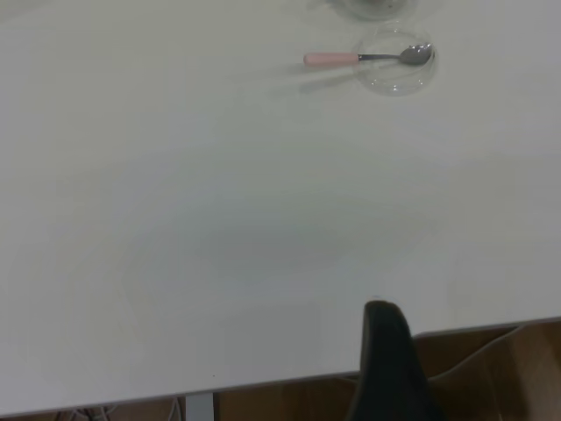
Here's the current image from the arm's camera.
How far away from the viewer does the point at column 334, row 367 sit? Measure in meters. 0.458 meters
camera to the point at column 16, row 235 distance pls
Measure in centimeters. 51.6 centimeters
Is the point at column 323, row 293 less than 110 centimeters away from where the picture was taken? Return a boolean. true
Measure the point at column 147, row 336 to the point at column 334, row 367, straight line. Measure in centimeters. 16.5 centimeters
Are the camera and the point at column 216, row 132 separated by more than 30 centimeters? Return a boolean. true
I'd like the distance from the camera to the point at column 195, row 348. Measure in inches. 18.4 inches
